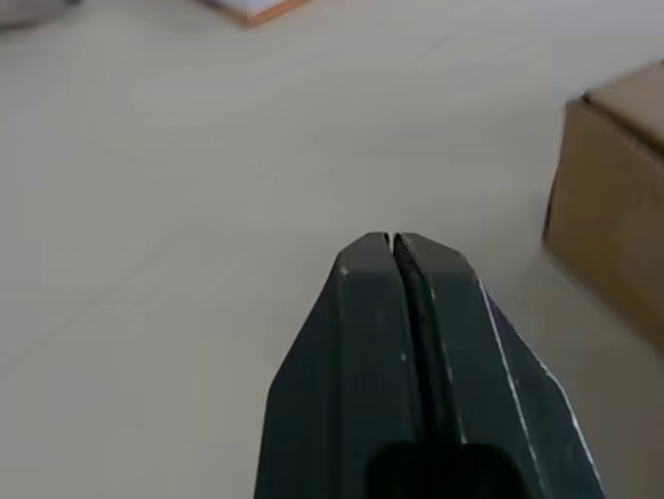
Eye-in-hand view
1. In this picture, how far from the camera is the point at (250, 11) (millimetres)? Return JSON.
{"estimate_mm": 273}
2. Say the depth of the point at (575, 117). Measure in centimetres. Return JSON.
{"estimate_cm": 14.8}
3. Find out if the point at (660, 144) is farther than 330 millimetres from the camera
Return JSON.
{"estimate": false}
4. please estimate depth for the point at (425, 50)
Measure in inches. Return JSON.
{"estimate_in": 9.9}
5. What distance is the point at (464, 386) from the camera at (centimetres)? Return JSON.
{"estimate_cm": 6.1}
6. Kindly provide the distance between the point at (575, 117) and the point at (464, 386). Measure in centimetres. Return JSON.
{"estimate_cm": 10.8}
